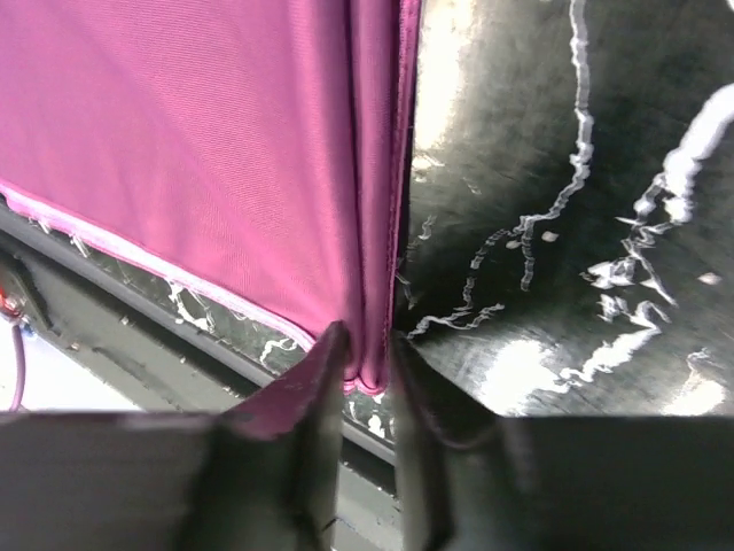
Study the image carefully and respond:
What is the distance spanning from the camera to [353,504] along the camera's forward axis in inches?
9.77

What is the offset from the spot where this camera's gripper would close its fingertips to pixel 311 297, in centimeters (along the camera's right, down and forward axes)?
(-1.9, -1.3, 0.4)

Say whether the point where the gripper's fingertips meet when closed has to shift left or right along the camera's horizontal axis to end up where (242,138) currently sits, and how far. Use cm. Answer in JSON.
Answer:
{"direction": "left", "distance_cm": 3.6}

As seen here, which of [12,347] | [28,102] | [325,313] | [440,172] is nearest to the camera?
[440,172]

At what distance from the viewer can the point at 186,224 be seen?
17.1 centimetres

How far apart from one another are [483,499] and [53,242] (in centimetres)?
31.3

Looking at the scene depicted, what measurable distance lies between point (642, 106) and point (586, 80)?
0.42 inches

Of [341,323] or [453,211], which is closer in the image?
[453,211]

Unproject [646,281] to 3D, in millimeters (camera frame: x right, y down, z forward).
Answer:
(60, 0, 97)

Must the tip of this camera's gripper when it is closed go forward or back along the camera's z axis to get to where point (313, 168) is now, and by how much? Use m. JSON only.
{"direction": "back", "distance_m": 0.030}

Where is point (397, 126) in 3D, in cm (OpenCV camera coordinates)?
(0.6, -3.6, 10.5)

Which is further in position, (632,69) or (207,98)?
(207,98)

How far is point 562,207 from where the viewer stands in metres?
0.097

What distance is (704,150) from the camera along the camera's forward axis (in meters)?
0.078

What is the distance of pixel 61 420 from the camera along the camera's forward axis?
0.113 feet

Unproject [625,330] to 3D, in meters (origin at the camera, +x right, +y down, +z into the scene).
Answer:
(0.060, 0.012, 0.106)

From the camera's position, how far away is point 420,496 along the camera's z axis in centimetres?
6.3

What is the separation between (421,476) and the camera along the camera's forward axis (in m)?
0.060

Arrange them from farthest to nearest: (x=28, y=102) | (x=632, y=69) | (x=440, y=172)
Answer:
(x=28, y=102) > (x=440, y=172) > (x=632, y=69)

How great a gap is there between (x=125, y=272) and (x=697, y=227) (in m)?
0.247

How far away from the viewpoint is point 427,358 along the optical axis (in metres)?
0.149

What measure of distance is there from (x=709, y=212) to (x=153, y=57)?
146 mm

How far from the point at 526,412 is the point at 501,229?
6.4 centimetres

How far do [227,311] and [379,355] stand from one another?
86 millimetres

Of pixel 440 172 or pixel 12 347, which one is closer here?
pixel 440 172

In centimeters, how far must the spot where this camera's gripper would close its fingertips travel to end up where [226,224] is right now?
6.3

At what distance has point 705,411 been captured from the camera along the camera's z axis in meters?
0.107
